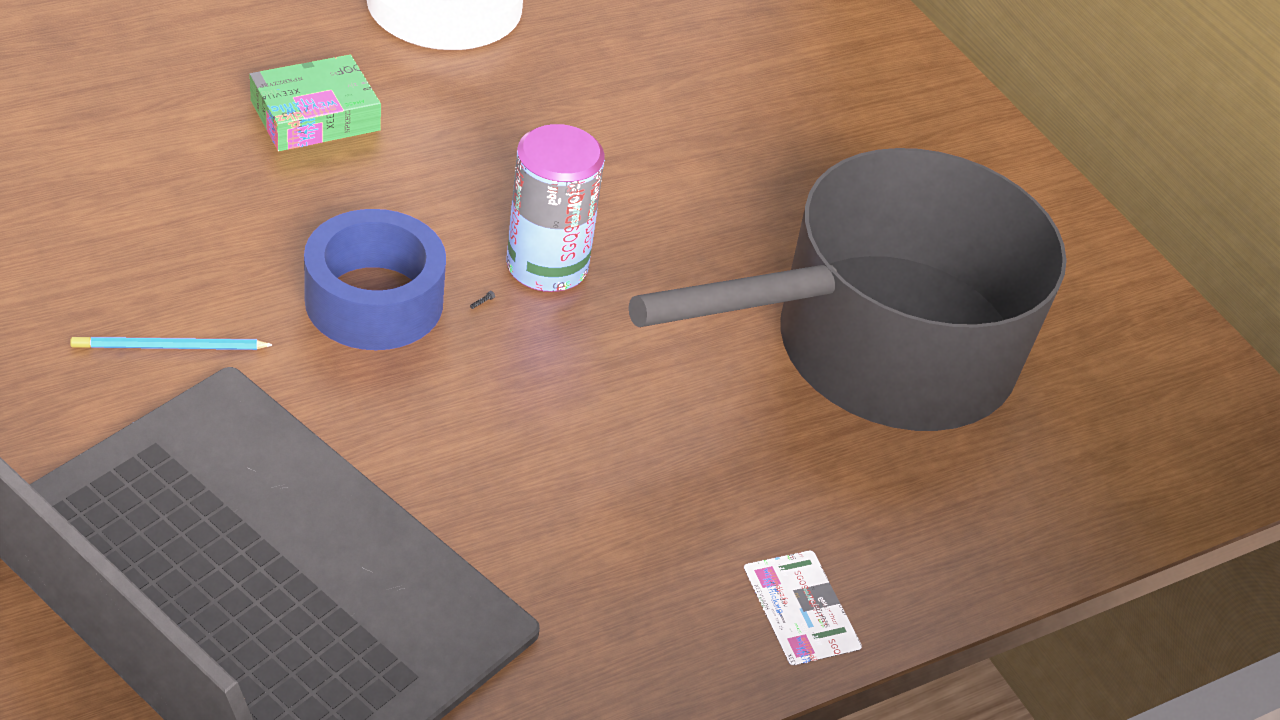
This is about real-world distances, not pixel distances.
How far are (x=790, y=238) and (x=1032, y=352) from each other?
0.220 meters

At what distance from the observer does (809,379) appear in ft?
4.391

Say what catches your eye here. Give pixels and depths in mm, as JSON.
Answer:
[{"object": "pencil", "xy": [166, 343], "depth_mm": 1276}, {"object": "card", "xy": [802, 607], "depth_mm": 1190}]

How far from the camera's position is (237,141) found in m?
1.453

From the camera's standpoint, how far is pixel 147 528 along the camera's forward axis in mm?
1152

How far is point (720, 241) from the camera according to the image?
4.735 feet

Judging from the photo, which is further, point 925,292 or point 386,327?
point 925,292

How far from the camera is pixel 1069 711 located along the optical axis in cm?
189.4

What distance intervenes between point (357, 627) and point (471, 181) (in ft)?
1.536

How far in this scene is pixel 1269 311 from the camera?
148.0cm

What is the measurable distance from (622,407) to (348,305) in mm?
216

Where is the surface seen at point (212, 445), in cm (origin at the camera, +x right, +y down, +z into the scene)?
(-29.7, 5.9, 120.8)

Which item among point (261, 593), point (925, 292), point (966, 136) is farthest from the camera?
point (966, 136)

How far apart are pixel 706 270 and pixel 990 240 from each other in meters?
0.230

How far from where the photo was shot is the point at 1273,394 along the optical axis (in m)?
1.400

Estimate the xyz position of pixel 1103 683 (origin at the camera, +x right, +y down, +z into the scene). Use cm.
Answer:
(48.7, 34.0, 182.6)

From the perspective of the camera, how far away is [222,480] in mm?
1188

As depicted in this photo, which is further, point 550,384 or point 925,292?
point 925,292
